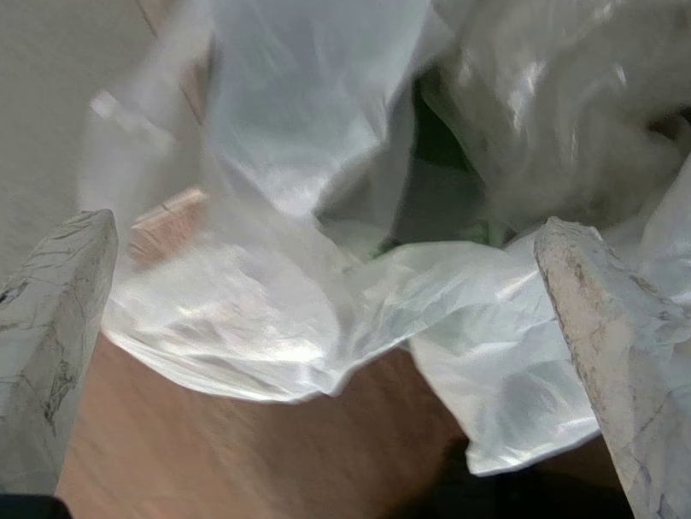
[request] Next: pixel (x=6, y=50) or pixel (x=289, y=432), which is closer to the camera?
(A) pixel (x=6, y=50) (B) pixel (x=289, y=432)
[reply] A
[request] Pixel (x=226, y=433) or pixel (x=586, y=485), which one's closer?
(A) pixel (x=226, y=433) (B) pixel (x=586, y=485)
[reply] B
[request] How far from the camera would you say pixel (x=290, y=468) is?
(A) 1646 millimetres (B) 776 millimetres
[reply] B
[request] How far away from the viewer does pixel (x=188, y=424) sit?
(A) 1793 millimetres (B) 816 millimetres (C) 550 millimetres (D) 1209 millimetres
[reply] B
